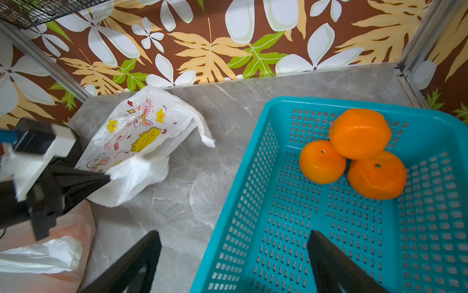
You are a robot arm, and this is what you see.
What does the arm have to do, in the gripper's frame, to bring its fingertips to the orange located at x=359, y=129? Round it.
18 centimeters right, then 0 centimeters up, then 16 centimeters forward

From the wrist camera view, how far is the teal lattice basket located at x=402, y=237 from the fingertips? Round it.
~29 centimeters

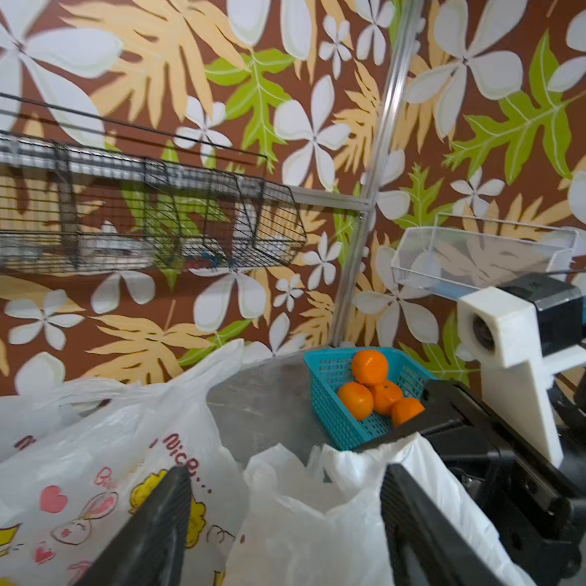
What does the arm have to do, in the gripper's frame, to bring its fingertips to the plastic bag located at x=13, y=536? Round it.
27 centimeters left, then 26 centimeters down, then 13 centimeters forward

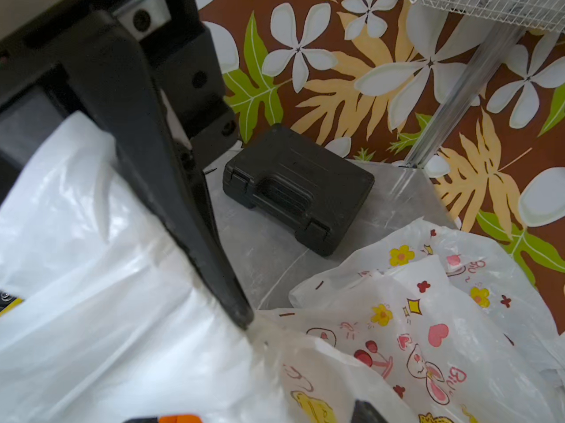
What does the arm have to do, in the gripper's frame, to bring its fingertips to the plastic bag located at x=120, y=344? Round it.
4 centimeters left, then 3 centimeters up, then 0 centimeters back

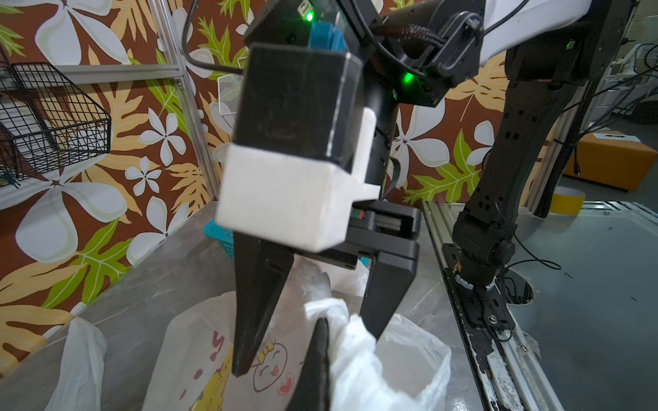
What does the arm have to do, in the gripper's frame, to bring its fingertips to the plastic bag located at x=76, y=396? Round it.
34 centimeters left, then 27 centimeters down, then 11 centimeters forward

